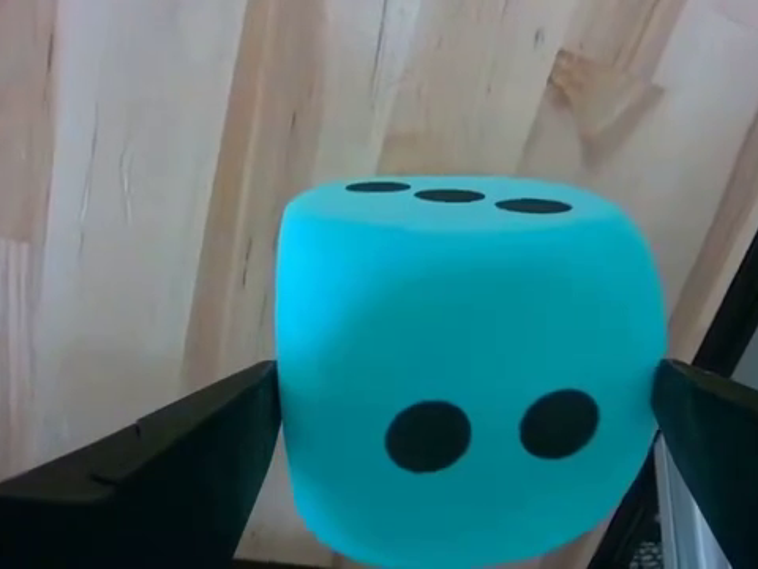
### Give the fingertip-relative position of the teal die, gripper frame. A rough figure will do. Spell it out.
Left zero centimetres / up one centimetre / back one centimetre

